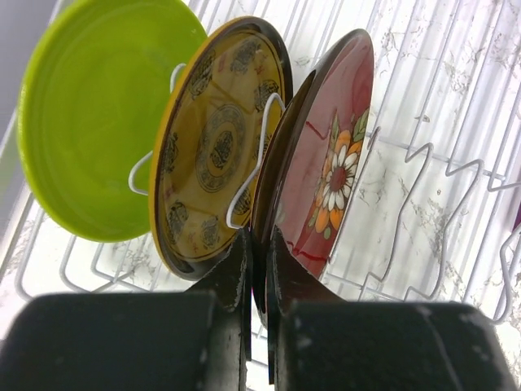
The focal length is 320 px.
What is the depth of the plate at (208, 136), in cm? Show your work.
Real span ≈ 13.6 cm
Edges: (164, 260), (262, 20)
Span in pixels = √((262 - 164)² + (260 - 20)²) = 259 px
Depth = focal length × real span / span in pixels = 320 × 13.6 / 259 = 16.8 cm
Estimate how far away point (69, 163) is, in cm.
16.1
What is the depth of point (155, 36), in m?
0.178
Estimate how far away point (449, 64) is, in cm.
26.4
